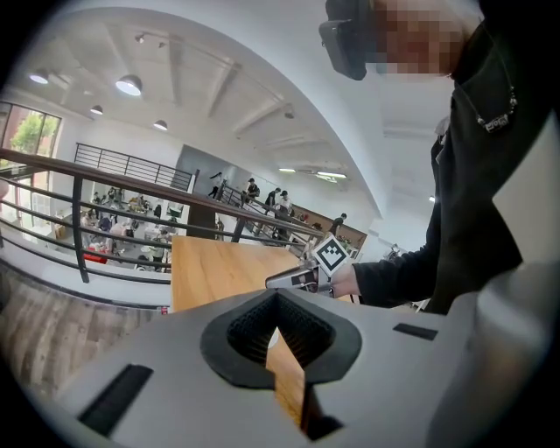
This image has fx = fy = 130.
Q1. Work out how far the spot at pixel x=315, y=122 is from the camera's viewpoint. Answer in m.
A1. 1.01 m

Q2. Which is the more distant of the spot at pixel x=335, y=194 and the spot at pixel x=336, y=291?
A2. the spot at pixel x=335, y=194

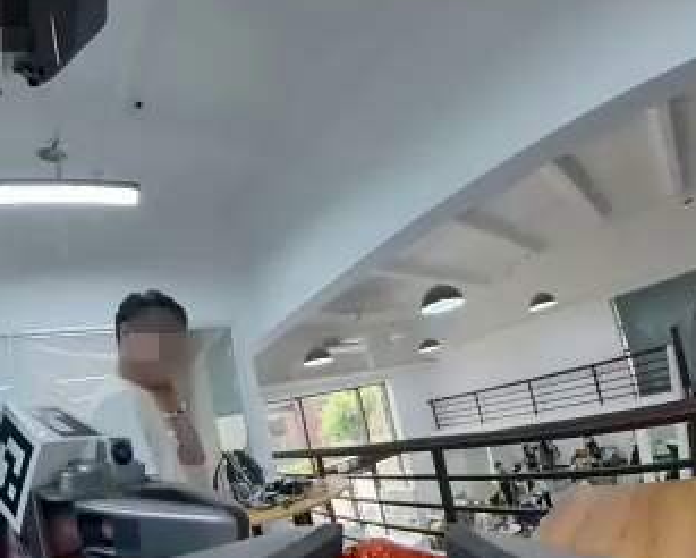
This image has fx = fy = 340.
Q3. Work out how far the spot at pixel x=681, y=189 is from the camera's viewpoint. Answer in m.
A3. 3.75 m

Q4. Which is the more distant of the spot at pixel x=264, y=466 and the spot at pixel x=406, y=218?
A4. the spot at pixel x=264, y=466

